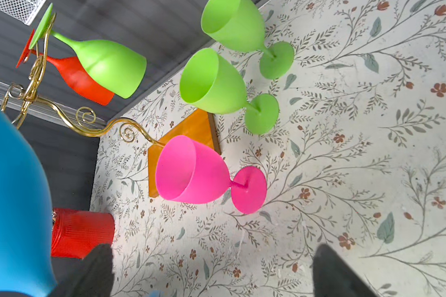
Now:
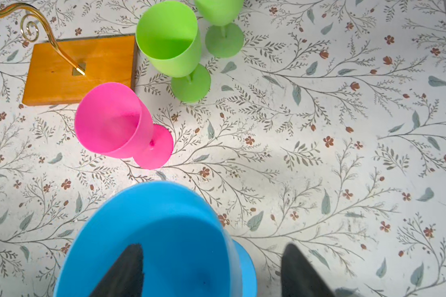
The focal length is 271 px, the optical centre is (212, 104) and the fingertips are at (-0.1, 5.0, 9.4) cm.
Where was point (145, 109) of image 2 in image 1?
[200, 151]
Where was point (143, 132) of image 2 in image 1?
[208, 168]
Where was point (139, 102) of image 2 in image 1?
[196, 147]
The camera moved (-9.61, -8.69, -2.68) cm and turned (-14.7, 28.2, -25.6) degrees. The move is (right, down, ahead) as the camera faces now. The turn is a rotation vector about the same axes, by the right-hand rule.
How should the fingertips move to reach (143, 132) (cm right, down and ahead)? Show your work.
In image 1: (208, 168)
Lens distortion: small
Without the rotation = (208, 168) rotated by (14.7, -28.2, 25.6) degrees = (51, 61)
Shift in x = 51 - 143 = -92 px
Pixels from centre = 51 - 212 = -161 px
Depth = (focal length * move right - pixels from centre * move ahead) / shift = (271 * (-9.61) - (-161) * (-2.68)) / (-92) = (-2604.31 - 431.48) / (-92) = -3035.79 / (-92) = 33.0 cm
Right of the camera: about -8.3 cm
Down from the camera: about 3.2 cm
From the fingertips = (right, down, depth) - fingertips = (-8.3, 3.2, 33.0) - (-0.1, 5.0, 9.4) = (-8.2, -1.8, 23.6) cm
Between the fingers? no
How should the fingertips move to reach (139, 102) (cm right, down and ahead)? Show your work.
In image 1: (196, 147)
Lens distortion: small
Without the rotation = (196, 147) rotated by (14.7, -28.2, 25.6) degrees = (46, 32)
Shift in x = 46 - 139 = -93 px
Pixels from centre = 46 - 212 = -166 px
Depth = (focal length * move right - pixels from centre * move ahead) / shift = (271 * (-9.61) - (-166) * (-2.68)) / (-93) = (-2604.31 - 444.88) / (-93) = -3049.19 / (-93) = 32.8 cm
Right of the camera = (x - centre x) * depth / focal length = (139 - 212) * 32.8 / 271 = -8.8 cm
Down from the camera = (y - centre y) * depth / focal length = (102 - 104) * 32.8 / 271 = -0.2 cm
From the fingertips = (right, down, depth) - fingertips = (-8.8, -0.2, 32.8) - (-0.1, 5.0, 9.4) = (-8.7, -5.2, 23.4) cm
Between the fingers? no
